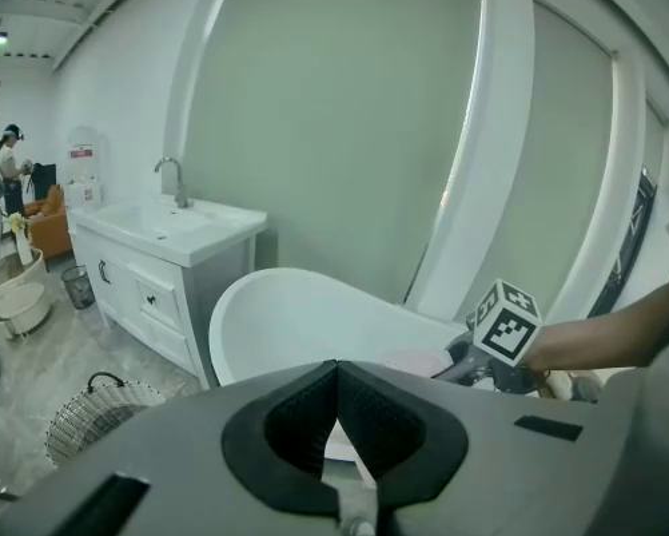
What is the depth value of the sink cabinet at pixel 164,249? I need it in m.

0.516

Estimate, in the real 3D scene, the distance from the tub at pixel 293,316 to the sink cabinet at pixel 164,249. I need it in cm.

53.9

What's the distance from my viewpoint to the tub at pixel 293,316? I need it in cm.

83.4

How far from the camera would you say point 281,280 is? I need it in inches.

31.9

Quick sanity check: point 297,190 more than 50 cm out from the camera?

yep

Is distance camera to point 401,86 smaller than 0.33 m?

nope

